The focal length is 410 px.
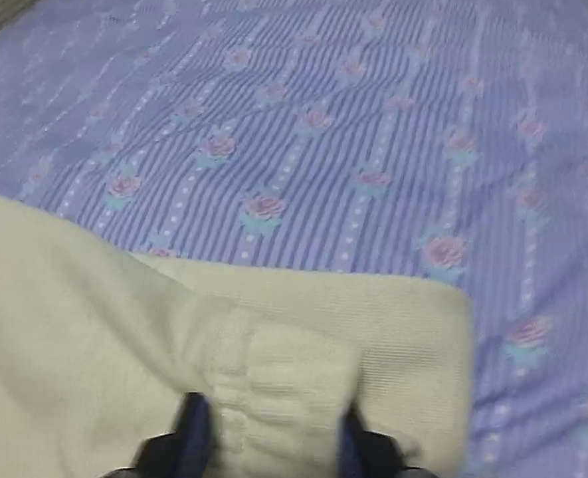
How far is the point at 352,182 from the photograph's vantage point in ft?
0.78

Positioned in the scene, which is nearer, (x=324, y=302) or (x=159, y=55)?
(x=324, y=302)

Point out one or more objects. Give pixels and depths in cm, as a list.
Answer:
- bed (328,100): 28.9 cm

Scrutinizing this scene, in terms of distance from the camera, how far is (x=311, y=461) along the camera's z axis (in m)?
0.11

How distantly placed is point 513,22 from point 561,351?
399mm

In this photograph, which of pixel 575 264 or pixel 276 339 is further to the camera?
pixel 575 264

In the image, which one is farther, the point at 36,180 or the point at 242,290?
the point at 36,180

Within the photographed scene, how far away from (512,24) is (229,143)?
1.179 ft

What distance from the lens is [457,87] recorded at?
0.29 metres

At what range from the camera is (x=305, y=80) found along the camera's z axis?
30.7cm

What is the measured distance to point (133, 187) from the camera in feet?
0.83

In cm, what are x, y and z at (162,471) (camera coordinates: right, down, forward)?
(-2.8, 5.0, 7.5)

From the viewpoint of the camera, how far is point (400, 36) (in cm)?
34.3

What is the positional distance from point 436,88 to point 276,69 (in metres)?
0.13

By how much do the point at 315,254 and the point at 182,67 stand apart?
9.70 inches

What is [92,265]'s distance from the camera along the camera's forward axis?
157 millimetres

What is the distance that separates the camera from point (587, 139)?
0.24 metres

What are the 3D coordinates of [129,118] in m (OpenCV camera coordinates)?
(-0.131, -0.102, 0.307)
